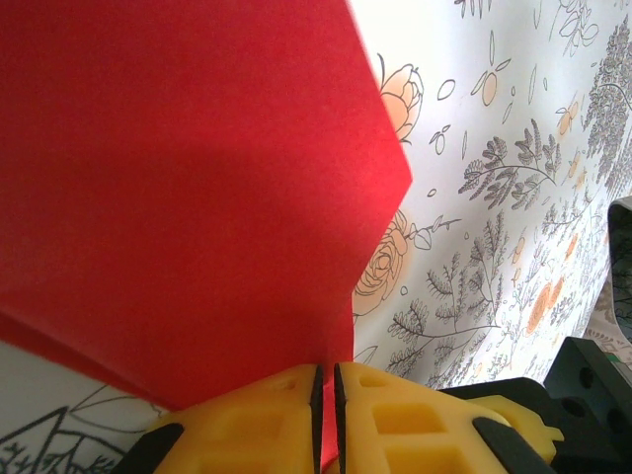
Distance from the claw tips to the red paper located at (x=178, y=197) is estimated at 6 cm.
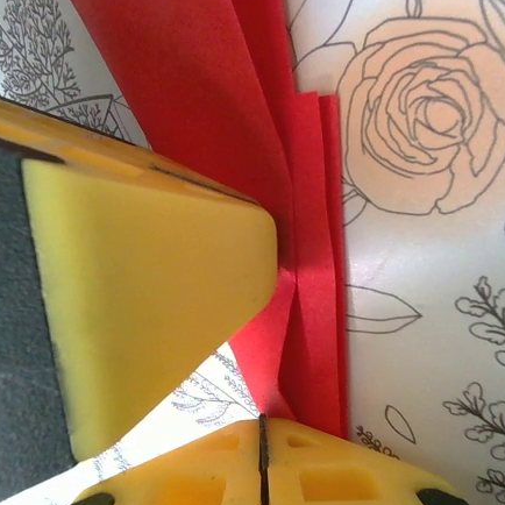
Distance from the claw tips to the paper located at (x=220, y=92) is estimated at 7 cm.
